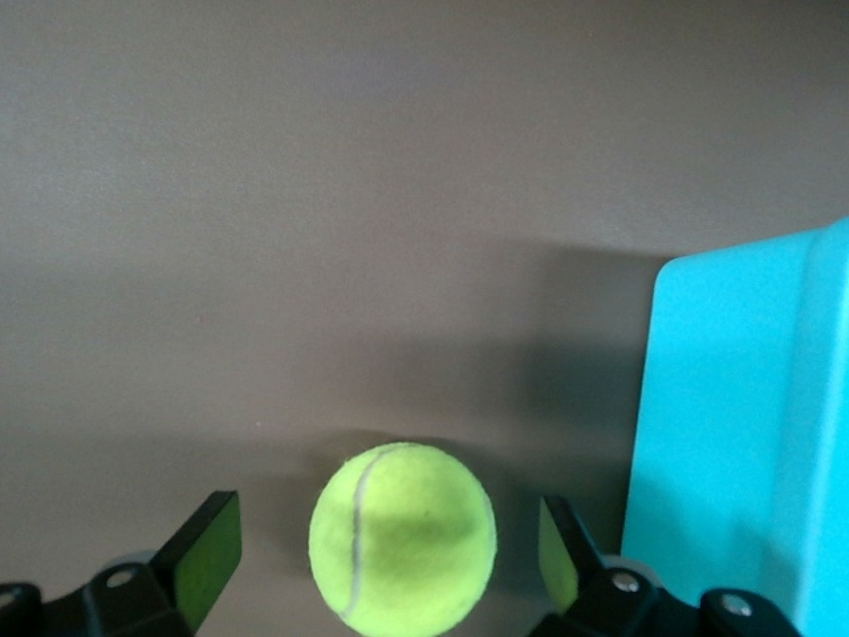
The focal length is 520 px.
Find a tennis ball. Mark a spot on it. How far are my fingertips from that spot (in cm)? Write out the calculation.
Where the fingertips would meet: pixel (394, 507), depth ≈ 16.4 cm
Tennis ball: pixel (402, 536), depth ≈ 16.6 cm
Forward = object depth − fingertip depth = 16.6 − 16.4 = 0.2 cm
Right of the fingertips ≈ 0.3 cm
Down from the fingertips ≈ 1.0 cm
Distance = √(forward² + right² + down²) = √(0.2² + 0.3² + 1.0²) = 1.1 cm
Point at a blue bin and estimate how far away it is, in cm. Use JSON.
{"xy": [743, 438], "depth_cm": 15.4}
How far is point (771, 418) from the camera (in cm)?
14.3
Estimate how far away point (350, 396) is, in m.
0.212
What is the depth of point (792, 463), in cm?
13.4
